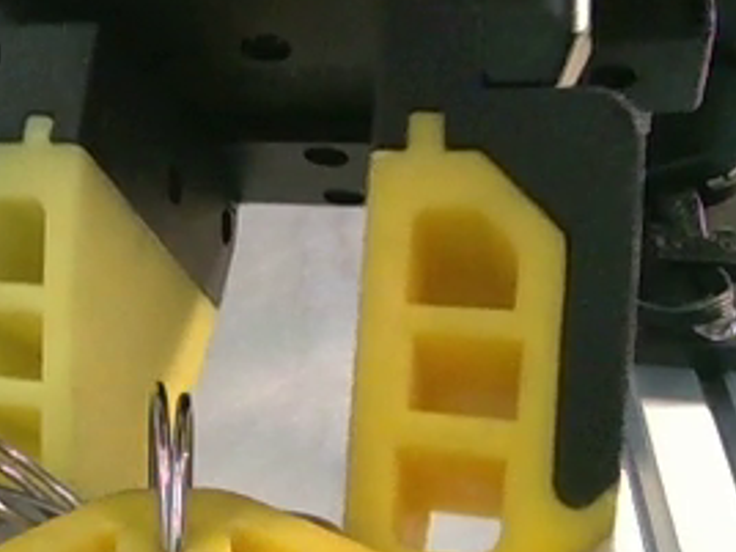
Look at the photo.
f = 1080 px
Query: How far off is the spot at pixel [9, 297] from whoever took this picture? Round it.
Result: The camera is 0.12 m from the spot at pixel [9, 297].
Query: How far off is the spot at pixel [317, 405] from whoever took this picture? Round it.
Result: The camera is 0.34 m from the spot at pixel [317, 405].
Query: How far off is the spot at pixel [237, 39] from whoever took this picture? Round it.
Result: The camera is 0.13 m from the spot at pixel [237, 39].
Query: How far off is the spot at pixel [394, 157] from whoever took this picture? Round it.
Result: The camera is 0.11 m from the spot at pixel [394, 157].
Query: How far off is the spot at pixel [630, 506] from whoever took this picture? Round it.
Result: The camera is 0.33 m from the spot at pixel [630, 506].
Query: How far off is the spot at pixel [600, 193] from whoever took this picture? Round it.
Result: The camera is 0.11 m from the spot at pixel [600, 193].
